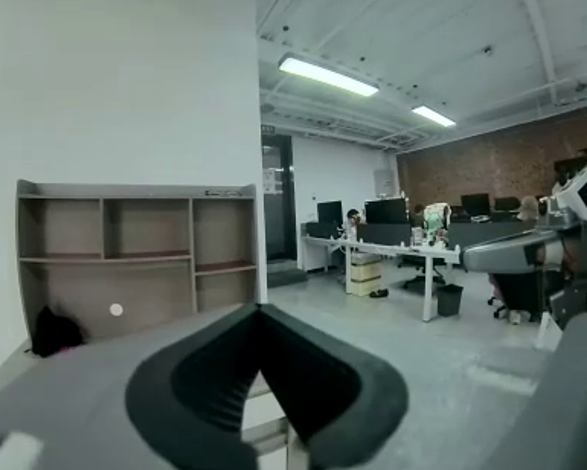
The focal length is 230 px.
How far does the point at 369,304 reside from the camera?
2950mm

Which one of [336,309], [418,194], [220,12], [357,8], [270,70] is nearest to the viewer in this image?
[220,12]

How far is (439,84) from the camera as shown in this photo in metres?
2.668

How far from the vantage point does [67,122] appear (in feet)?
1.822

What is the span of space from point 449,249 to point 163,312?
237.8 cm

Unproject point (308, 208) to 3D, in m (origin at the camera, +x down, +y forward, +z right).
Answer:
(-0.485, 4.241, 0.286)

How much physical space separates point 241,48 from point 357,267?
9.772ft

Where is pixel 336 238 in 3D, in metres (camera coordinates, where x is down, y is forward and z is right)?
(0.063, 3.511, 0.641)

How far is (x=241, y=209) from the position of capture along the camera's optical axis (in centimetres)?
99.0

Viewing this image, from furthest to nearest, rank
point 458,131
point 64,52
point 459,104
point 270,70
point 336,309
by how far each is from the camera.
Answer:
point 458,131 → point 459,104 → point 336,309 → point 270,70 → point 64,52

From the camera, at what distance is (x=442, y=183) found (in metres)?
4.780

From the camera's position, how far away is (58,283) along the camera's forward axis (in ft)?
1.985

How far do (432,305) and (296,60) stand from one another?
9.851 ft

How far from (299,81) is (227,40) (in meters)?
1.905

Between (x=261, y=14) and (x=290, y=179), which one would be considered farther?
(x=290, y=179)

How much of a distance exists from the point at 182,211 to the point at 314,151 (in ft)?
12.660

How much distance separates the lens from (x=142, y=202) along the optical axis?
0.762 meters

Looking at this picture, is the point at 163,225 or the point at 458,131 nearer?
the point at 163,225

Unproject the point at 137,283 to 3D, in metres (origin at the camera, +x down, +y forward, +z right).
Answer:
(0.210, 0.777, -0.592)

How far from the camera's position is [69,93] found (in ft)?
1.751

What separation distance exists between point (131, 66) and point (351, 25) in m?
1.993

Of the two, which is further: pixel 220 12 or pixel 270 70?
pixel 270 70

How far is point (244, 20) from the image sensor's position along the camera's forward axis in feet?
2.971
